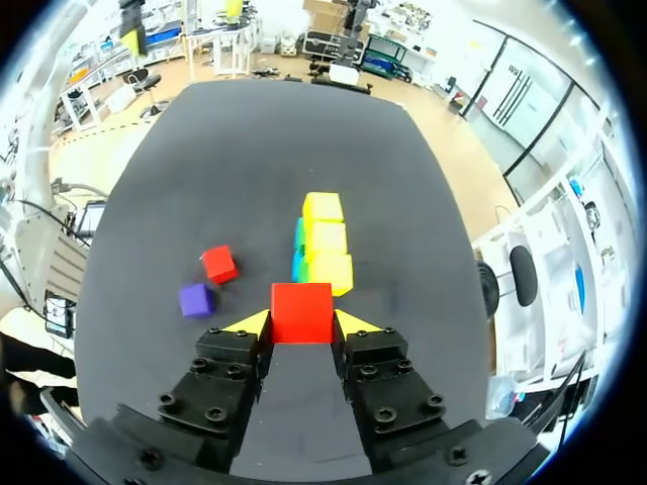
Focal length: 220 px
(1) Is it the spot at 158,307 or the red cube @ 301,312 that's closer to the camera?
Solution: the red cube @ 301,312
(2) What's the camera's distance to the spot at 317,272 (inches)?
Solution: 6.5 in
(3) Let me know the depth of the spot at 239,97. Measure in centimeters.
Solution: 41.6 cm
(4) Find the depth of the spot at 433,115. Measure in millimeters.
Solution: 2359 mm
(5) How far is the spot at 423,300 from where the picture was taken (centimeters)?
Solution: 26.4 cm
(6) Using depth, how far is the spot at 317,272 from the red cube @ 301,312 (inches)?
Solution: 2.7 in
